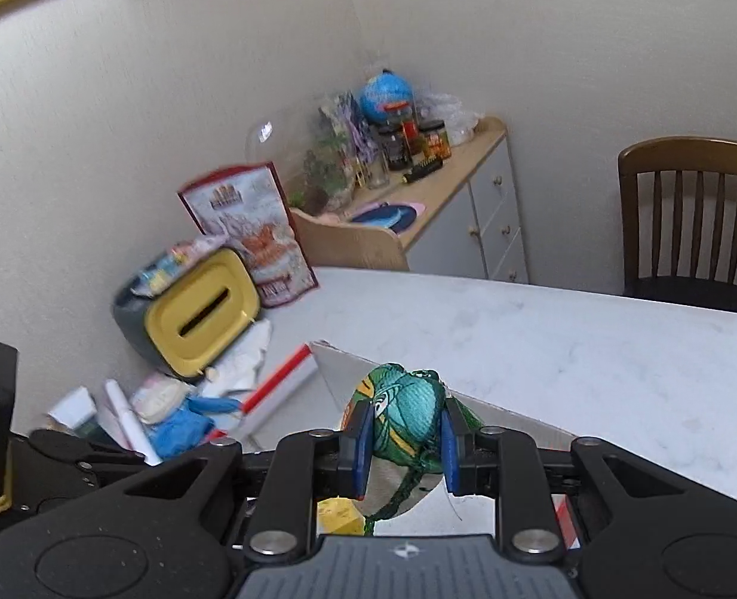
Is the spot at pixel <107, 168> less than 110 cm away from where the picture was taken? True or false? True
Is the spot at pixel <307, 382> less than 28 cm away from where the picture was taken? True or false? False
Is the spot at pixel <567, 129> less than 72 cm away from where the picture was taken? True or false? False
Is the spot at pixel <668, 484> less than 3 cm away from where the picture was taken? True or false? False
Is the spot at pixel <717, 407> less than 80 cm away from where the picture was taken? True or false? True
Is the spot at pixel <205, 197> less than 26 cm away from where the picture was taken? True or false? False
